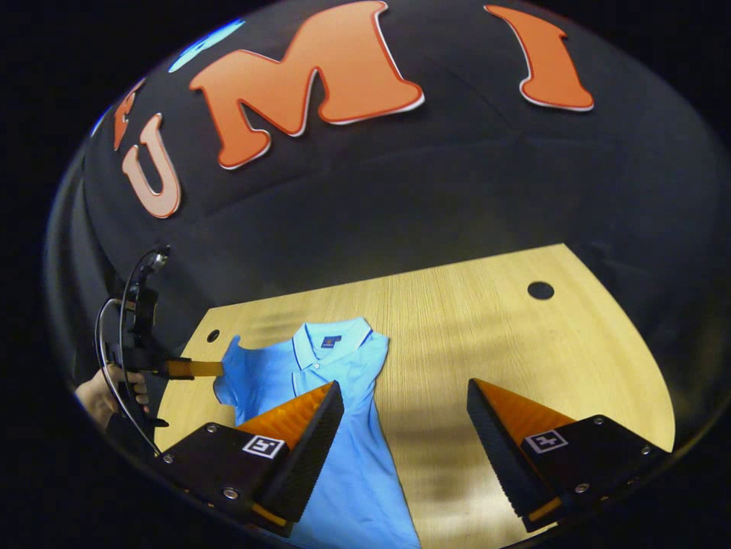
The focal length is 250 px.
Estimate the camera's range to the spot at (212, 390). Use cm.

42.1 centimetres.

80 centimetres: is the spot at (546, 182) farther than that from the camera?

no

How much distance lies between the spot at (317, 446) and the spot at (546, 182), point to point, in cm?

That's roughly 50.5 centimetres.

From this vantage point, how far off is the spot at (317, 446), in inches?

3.3 inches or so.

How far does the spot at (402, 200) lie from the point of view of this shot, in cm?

40.4 centimetres.

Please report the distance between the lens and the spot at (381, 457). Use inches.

Roughly 9.0 inches.

